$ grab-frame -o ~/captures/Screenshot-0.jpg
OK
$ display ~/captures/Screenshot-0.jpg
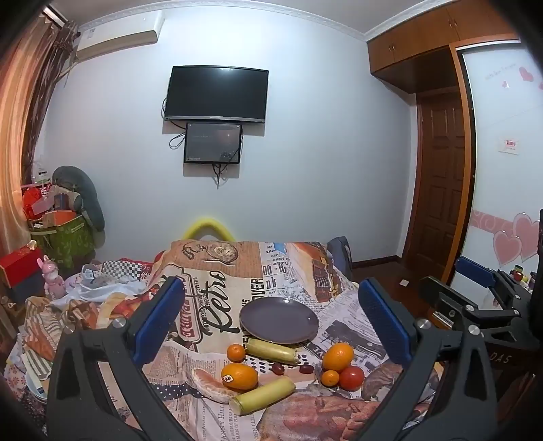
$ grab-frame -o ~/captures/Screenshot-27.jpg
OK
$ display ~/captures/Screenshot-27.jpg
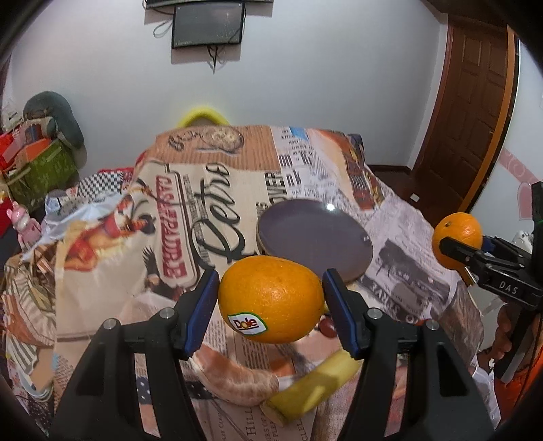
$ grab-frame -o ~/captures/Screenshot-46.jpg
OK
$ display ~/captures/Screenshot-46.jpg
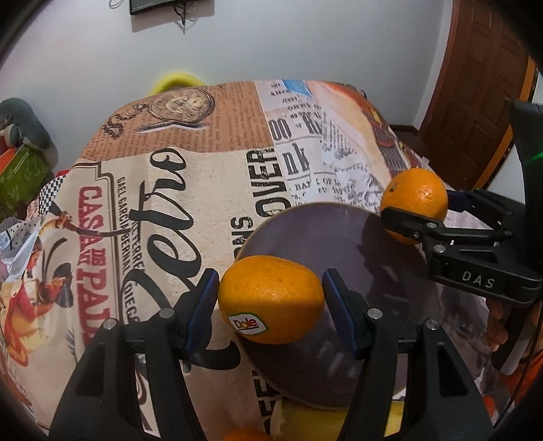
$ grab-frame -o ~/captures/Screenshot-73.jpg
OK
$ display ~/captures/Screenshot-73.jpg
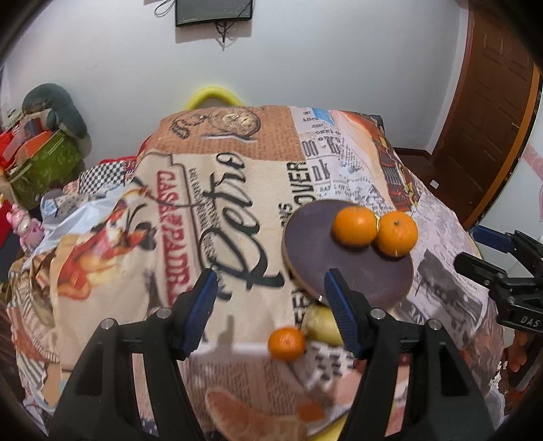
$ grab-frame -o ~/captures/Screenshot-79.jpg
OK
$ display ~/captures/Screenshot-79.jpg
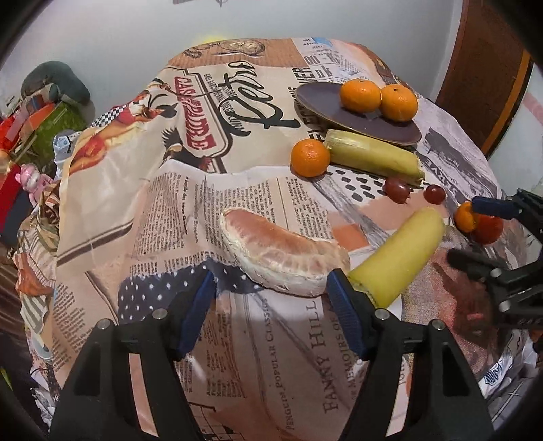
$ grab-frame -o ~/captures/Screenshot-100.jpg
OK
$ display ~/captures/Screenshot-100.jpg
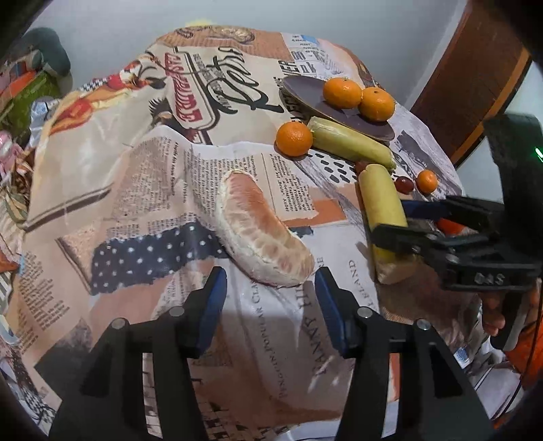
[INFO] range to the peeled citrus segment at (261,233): 0.12 meters
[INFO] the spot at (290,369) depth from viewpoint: 0.10 meters
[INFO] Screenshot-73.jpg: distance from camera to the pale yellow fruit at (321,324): 0.18 meters
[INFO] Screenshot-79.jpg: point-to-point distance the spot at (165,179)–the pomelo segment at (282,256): 0.13 meters
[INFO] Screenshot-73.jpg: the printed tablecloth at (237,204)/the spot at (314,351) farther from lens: the printed tablecloth at (237,204)
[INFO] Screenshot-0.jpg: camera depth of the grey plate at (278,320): 0.48 meters
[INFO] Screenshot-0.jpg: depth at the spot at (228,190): 1.50 meters
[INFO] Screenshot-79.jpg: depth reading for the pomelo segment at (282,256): 0.13 meters
